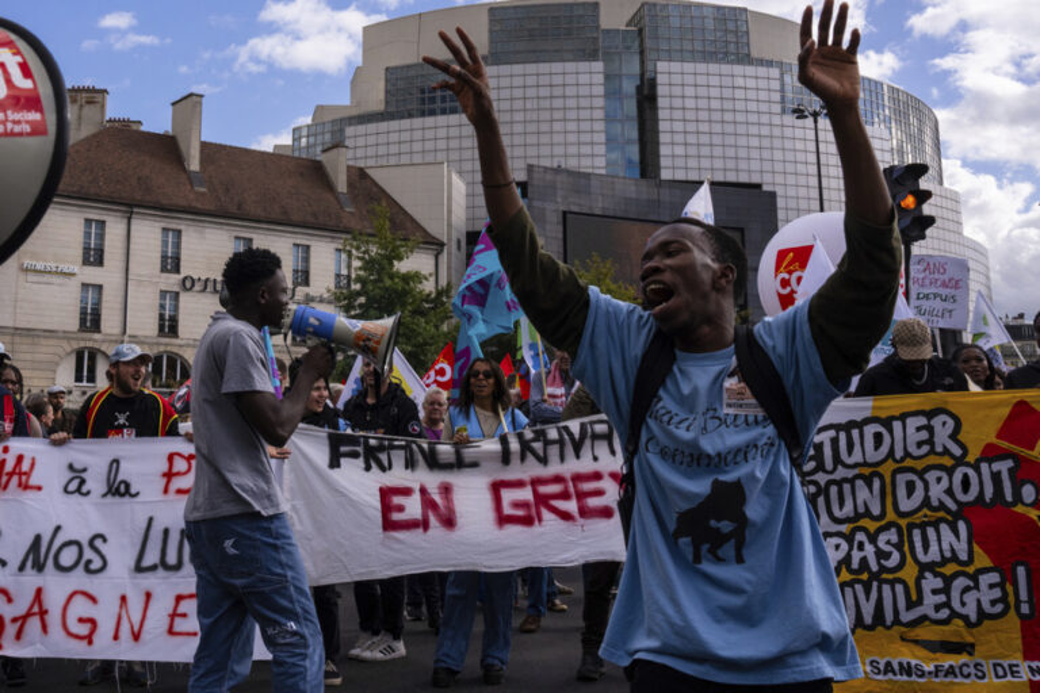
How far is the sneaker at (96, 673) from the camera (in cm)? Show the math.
Edges: (80, 679), (112, 679)
Real span across the view ≈ 20.1 cm
Span in pixels = 112 - 80 = 32 px
Focal length ≈ 950 px
Distance from the camera = focal length × real span / span in pixels = 950 × 20.1 / 32 = 596.7 cm
